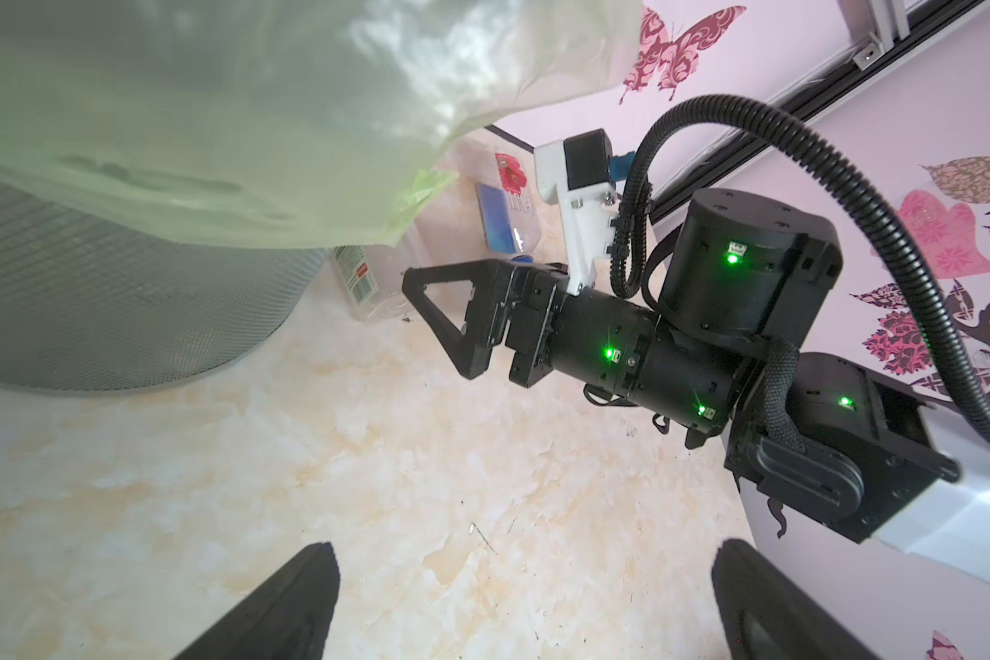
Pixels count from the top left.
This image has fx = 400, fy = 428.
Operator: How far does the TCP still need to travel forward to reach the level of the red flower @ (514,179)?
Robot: The red flower @ (514,179): 42.8 centimetres.
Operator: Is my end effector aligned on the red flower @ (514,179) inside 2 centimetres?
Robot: nope
